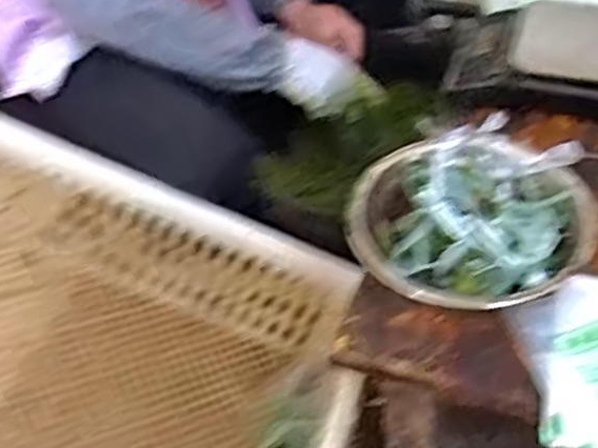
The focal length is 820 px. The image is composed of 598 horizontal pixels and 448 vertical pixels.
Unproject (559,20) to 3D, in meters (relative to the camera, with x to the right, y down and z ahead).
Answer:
(0.271, -0.212, 0.832)

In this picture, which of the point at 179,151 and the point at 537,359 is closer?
the point at 537,359

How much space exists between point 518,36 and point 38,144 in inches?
19.17

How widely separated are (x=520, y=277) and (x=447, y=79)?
1.048ft

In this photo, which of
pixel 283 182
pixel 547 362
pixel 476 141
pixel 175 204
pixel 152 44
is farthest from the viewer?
pixel 283 182

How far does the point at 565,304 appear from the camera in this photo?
2.017 feet

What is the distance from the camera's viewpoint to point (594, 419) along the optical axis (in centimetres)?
54.2

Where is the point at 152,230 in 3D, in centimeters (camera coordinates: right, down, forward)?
(-14.7, 0.7, 84.5)

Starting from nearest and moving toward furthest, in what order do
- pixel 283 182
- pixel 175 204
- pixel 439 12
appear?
1. pixel 175 204
2. pixel 283 182
3. pixel 439 12

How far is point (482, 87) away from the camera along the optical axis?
2.714ft

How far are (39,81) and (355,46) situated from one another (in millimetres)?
383

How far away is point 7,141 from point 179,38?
0.735ft

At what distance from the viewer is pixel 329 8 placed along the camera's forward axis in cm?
103.5

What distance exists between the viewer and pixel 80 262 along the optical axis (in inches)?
36.67

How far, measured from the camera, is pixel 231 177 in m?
0.888

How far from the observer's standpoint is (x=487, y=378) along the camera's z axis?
583 millimetres

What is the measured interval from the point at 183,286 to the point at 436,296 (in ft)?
1.268

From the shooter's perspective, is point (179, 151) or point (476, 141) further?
point (179, 151)

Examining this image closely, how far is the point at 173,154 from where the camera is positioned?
85.6 centimetres

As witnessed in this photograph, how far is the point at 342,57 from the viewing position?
1.006 metres

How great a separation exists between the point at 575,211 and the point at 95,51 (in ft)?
1.857

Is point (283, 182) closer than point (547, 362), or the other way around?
point (547, 362)

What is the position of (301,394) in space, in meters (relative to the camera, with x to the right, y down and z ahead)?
(0.003, 0.164, 0.782)
